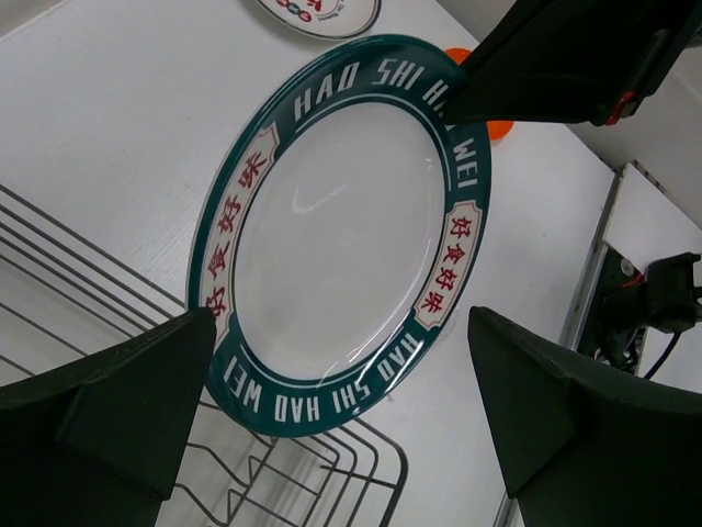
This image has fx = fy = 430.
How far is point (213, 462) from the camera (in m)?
0.380
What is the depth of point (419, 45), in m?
0.184
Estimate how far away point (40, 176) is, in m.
0.385
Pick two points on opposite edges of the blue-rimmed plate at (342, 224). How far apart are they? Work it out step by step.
Real size: about 18.6 cm
Opposite edges: (243, 425), (433, 46)
Size in the image = sqrt((433 - 243)^2 + (425 - 46)^2) = 424 px
